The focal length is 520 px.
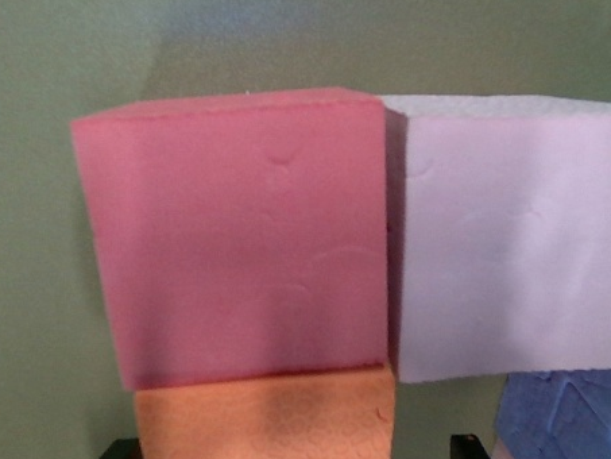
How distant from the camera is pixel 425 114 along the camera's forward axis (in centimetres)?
10.5

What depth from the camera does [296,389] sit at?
11.6 centimetres

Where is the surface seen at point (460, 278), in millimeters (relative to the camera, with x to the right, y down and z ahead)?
(34, 11, 114)

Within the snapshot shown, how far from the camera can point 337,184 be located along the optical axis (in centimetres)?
10.6

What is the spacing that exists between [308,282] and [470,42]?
0.097 m

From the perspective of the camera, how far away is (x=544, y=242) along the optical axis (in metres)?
0.112

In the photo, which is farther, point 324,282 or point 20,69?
point 20,69

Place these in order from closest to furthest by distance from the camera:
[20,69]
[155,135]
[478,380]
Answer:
[155,135] < [20,69] < [478,380]

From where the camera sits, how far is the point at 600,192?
11.0 cm

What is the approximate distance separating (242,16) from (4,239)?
10.0 cm

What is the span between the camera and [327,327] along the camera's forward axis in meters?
0.114

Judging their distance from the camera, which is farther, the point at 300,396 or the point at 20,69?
the point at 20,69

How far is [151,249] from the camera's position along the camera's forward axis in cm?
10.7

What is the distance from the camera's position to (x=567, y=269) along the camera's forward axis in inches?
4.52

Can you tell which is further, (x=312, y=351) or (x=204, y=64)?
(x=204, y=64)

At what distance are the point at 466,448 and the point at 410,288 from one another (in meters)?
0.053

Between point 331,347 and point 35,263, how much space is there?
106 millimetres

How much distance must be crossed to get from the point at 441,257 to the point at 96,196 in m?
0.071

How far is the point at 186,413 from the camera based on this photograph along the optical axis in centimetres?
11.5

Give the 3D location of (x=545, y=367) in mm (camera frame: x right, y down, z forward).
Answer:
(58, 34, 122)

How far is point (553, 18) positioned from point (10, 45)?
15.9 cm

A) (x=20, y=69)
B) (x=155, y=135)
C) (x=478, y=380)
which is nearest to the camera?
(x=155, y=135)

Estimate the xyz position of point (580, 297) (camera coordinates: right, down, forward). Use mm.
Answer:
(64, 16, 117)
